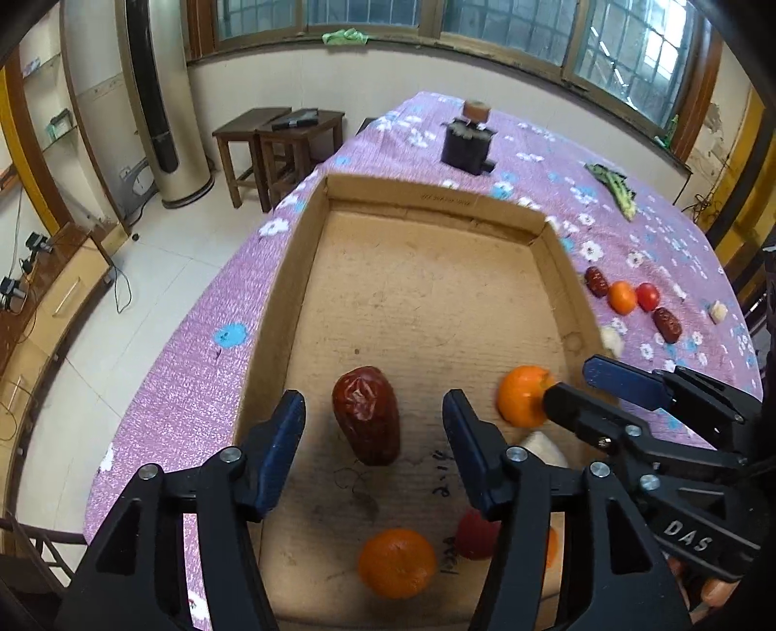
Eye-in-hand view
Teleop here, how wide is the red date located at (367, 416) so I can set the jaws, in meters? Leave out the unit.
0.028
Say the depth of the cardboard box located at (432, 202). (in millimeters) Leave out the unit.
233
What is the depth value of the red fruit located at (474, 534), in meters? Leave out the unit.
0.103
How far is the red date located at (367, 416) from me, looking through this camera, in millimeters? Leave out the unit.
127
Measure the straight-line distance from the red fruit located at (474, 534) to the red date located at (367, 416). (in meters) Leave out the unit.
0.076
